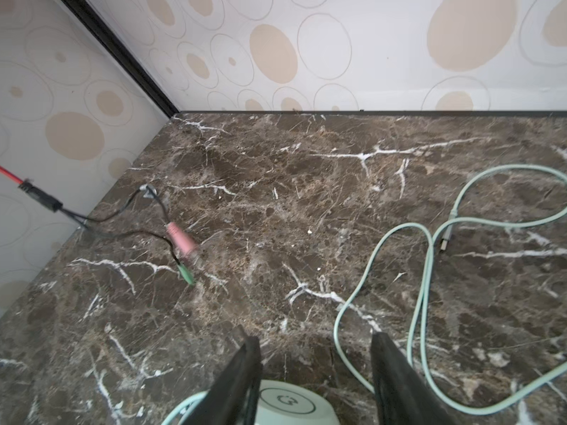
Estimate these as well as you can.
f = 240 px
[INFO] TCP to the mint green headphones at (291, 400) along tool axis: 0.054 meters
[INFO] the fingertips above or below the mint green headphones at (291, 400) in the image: above
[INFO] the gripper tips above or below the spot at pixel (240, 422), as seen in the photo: above
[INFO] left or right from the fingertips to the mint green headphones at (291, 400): left
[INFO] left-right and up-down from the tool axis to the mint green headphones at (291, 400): 0.021 meters left; 0.145 meters down
